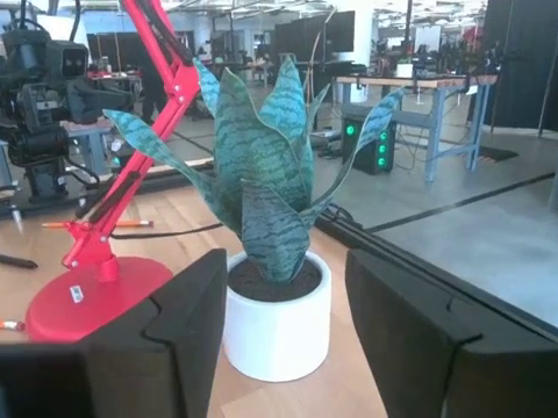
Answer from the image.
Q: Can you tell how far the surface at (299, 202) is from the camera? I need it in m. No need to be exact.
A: 0.26 m
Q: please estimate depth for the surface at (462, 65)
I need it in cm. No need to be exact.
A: 336 cm
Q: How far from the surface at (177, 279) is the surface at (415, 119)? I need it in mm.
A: 3338 mm
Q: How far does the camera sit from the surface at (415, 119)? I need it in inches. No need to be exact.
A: 124 in
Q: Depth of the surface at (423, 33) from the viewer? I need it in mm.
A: 3870 mm
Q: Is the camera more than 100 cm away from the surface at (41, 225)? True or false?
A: False
